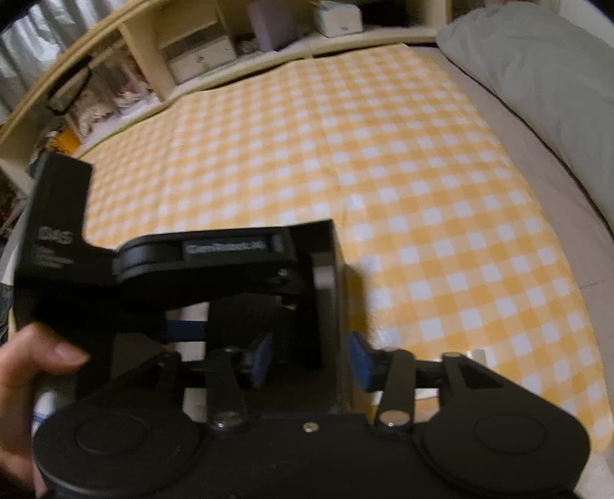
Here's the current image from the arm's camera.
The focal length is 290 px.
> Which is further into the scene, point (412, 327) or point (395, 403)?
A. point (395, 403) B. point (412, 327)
B
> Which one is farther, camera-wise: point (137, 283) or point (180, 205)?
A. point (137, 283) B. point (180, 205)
B
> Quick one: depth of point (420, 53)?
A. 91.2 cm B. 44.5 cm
B
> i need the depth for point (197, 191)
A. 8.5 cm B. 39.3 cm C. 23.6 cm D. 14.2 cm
B
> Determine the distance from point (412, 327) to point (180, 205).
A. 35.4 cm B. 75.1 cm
A
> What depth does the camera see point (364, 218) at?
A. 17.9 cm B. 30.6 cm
B
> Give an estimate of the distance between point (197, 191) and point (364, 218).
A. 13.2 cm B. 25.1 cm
B
